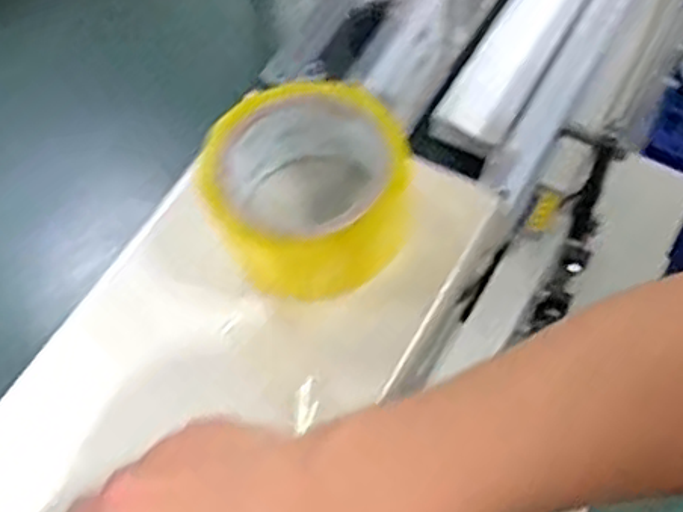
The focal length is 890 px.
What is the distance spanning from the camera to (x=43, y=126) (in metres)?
2.281

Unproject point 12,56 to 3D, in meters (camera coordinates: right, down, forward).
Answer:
(-0.798, -0.487, 2.215)

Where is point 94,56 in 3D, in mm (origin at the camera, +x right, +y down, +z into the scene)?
(-605, -491, 2219)

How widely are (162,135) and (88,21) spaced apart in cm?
33.0

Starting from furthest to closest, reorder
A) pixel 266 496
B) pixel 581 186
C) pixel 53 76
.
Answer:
pixel 53 76
pixel 581 186
pixel 266 496

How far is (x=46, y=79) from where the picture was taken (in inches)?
87.91

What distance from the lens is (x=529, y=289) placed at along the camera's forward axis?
0.672m

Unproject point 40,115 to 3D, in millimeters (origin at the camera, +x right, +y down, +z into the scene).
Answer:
(-751, -352, 2269)

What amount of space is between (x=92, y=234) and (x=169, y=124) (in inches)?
18.59

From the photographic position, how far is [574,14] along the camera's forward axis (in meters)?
0.656

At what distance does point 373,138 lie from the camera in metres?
0.450

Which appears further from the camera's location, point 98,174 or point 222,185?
point 98,174

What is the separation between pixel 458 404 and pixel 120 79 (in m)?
2.057

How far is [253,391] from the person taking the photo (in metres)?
0.454

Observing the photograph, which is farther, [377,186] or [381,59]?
[381,59]

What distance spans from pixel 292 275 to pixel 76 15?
198.8 cm

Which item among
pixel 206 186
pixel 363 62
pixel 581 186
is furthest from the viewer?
pixel 363 62

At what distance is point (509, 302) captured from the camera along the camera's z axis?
26.31 inches

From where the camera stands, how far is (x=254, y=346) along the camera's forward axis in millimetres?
452

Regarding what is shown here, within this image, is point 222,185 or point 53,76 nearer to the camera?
point 222,185

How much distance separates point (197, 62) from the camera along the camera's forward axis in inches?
83.31

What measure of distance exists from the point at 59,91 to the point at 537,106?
1798 millimetres

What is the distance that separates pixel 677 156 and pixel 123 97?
4.430 feet
